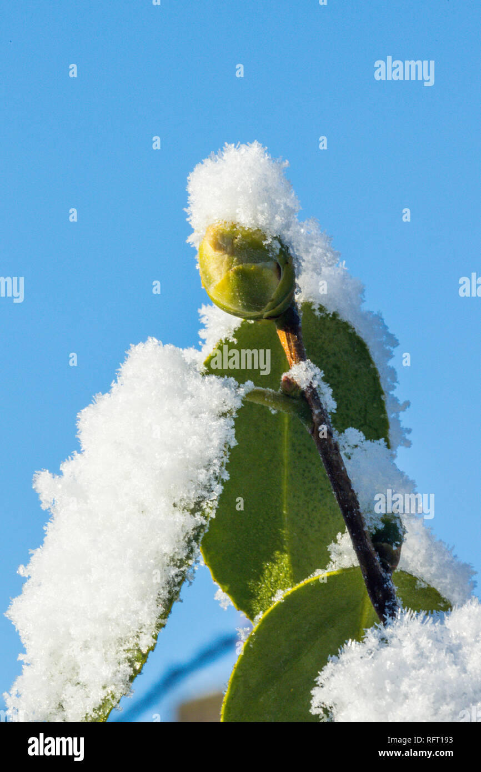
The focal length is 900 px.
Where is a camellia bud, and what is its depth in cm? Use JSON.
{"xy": [246, 271], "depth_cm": 14.4}
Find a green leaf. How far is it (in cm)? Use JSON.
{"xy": [287, 465], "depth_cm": 17.3}
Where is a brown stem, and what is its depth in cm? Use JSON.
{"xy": [338, 476], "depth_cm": 15.0}
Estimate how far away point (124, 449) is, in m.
0.16
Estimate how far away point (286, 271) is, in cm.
14.7
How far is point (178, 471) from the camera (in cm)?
14.8
